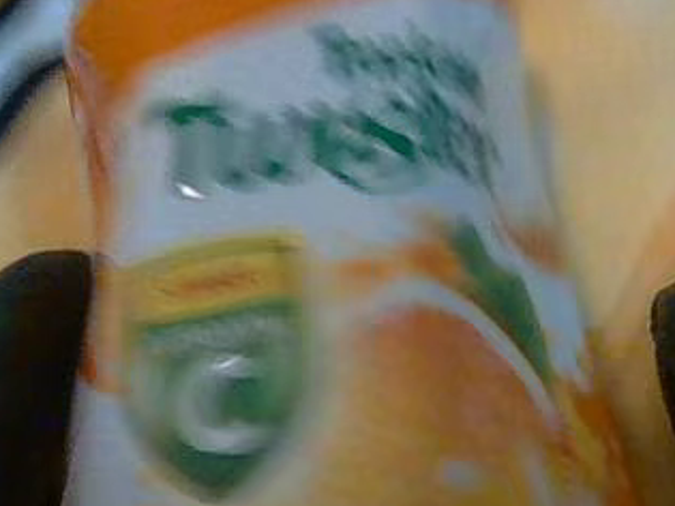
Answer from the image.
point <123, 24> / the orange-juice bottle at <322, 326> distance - 3.9 cm.
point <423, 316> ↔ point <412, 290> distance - 0.2 cm.
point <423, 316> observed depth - 7.3 cm.
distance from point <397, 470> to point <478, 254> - 2.1 cm.
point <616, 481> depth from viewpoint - 7.7 cm.
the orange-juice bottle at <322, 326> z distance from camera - 7.1 cm.
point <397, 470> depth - 6.8 cm.
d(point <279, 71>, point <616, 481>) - 4.7 cm.
